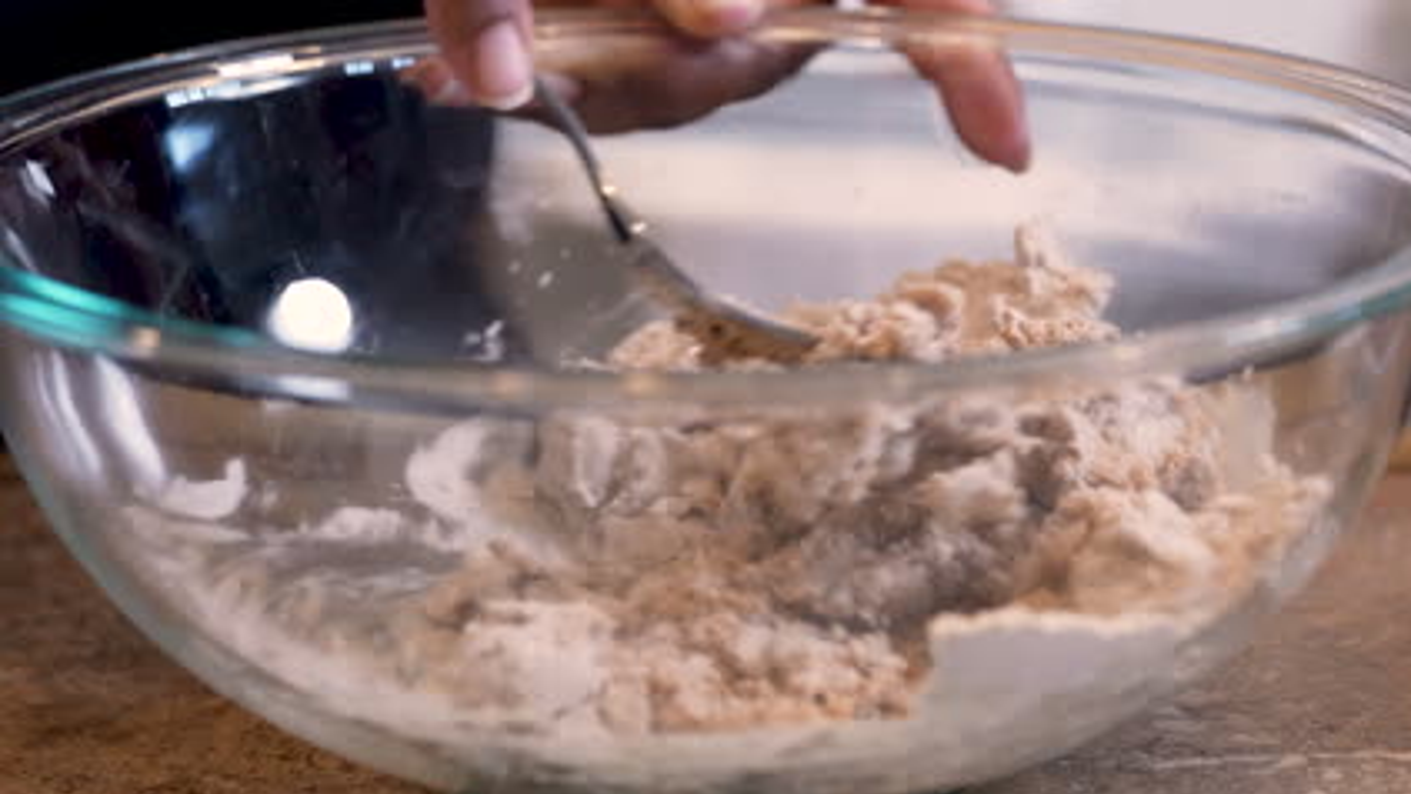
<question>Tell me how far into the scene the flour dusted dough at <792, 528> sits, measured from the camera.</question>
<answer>0.463 meters.</answer>
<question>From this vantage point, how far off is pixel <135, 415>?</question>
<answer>0.460 meters.</answer>
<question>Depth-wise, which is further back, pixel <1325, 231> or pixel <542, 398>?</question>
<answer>Pixel <1325, 231>.</answer>
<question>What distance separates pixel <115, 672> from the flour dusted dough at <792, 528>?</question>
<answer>0.179 meters.</answer>
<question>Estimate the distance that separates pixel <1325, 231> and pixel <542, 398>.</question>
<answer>0.230 meters.</answer>
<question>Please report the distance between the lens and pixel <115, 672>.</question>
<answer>0.574 meters.</answer>
